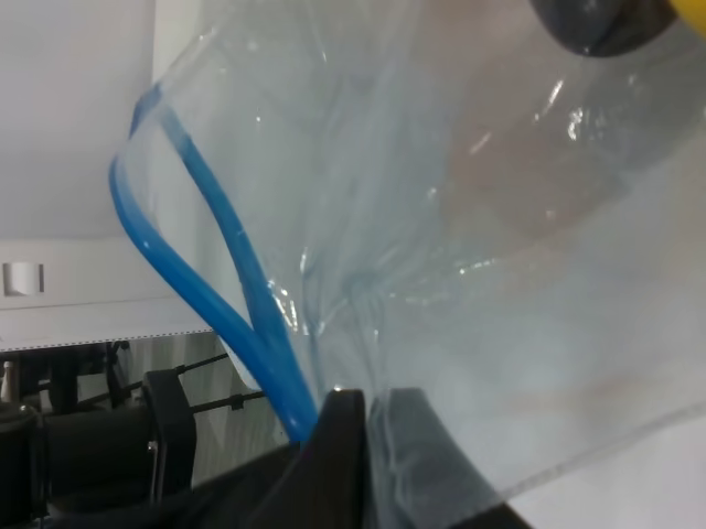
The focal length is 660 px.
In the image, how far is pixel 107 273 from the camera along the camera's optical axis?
5.246 ft

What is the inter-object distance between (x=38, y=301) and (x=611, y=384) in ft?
5.18

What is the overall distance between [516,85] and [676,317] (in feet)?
0.40

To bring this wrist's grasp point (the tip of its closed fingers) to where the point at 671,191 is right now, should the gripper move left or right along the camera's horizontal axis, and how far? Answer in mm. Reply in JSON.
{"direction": "right", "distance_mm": 110}

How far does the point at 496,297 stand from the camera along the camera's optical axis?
305 mm

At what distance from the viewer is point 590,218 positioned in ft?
0.89

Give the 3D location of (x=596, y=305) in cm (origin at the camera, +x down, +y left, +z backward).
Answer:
(1.5, -9.8, -26.6)

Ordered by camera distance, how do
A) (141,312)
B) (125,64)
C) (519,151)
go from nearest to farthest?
(519,151)
(125,64)
(141,312)

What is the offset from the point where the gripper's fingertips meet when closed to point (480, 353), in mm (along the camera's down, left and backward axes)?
(8, -55, -187)

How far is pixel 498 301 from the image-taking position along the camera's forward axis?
30.4cm

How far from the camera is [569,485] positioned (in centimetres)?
26.7

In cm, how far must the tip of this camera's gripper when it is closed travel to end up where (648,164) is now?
18.1

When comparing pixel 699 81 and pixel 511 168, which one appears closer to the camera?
pixel 699 81

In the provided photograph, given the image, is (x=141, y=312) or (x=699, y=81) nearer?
(x=699, y=81)

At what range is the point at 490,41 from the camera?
1.000 feet

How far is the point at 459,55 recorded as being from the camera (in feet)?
1.05

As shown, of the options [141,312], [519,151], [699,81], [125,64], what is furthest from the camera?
[141,312]

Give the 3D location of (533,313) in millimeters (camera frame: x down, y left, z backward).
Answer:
(19, -79, -289)

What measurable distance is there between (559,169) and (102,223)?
865mm

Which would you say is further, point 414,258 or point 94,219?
point 94,219

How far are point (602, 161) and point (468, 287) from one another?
8.6 centimetres

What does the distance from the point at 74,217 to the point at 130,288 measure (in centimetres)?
67.4

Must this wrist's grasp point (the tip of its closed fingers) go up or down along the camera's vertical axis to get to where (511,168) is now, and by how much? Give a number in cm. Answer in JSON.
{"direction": "up", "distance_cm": 7.6}

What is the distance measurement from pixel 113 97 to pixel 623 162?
0.78m

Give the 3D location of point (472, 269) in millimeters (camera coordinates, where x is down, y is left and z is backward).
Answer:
(0, -58, -318)

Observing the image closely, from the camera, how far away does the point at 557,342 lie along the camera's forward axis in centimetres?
27.8

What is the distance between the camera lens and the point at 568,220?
10.98 inches
